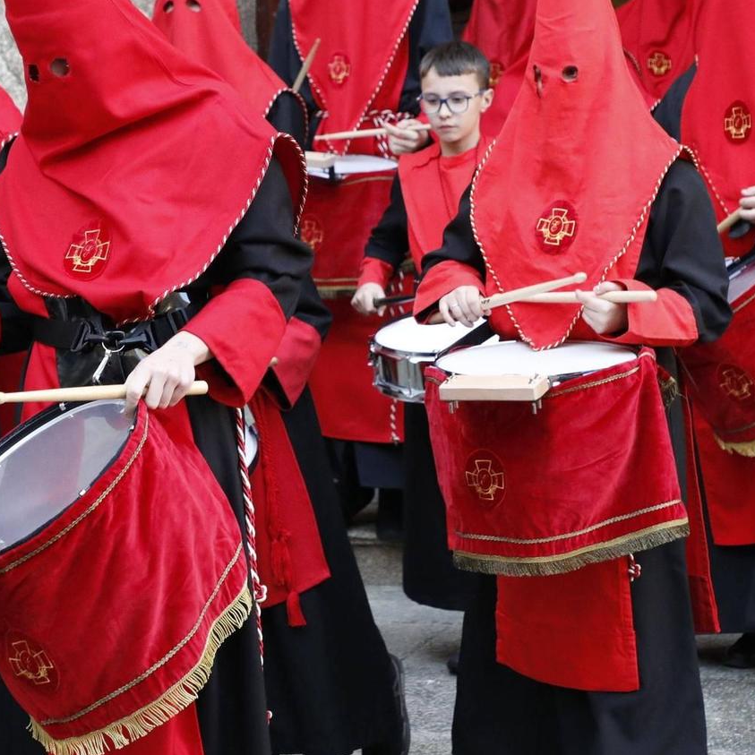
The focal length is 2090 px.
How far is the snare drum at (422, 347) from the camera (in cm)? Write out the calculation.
Endpoints: (376, 332), (468, 332)
Actual span: about 18.4 cm
Span in the image = 468 - 376 = 92 px
Depth = focal length * actual span / span in the image = 2090 * 18.4 / 92 = 418.0 cm
